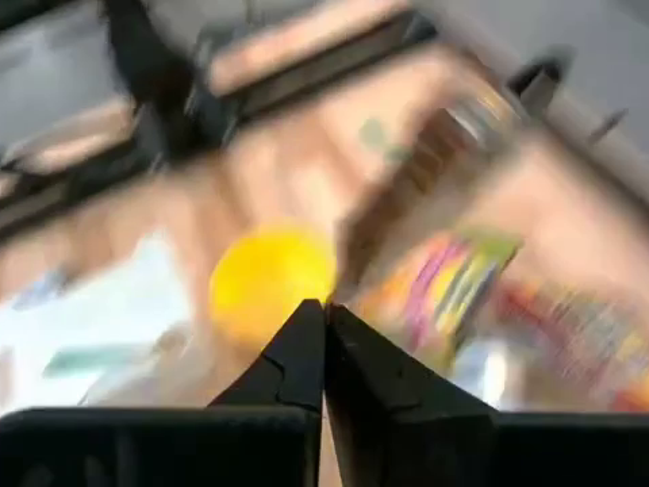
(1) What depth would a depth sensor at the camera report for the point at (158,323)? In centimetres, please.
Solution: It's 37.8cm away.
(2) Estimate how far the point at (602,217) lies from the point at (131,329) in the physical scene. In centimetres, please.
Solution: Roughly 46.9cm.
(3) distance the point at (415,53) and the point at (473,337)
In centimetres, please.
Solution: Somewhere around 42.4cm.
